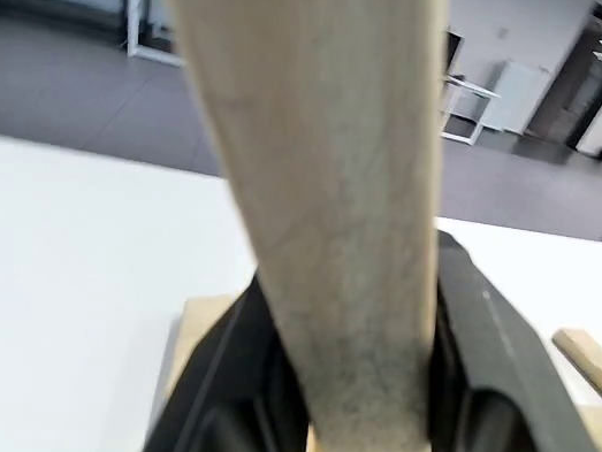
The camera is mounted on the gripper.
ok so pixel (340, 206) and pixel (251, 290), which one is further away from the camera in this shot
Pixel (251, 290)
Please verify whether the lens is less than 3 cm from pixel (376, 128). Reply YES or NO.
NO
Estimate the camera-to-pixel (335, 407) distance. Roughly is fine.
Approx. 6 cm
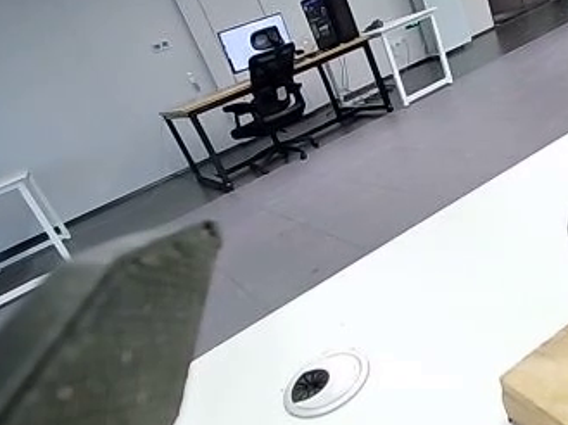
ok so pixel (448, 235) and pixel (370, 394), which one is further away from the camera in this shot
Pixel (448, 235)
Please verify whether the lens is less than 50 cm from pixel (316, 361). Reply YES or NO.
YES
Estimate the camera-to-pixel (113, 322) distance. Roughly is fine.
Approx. 7 cm
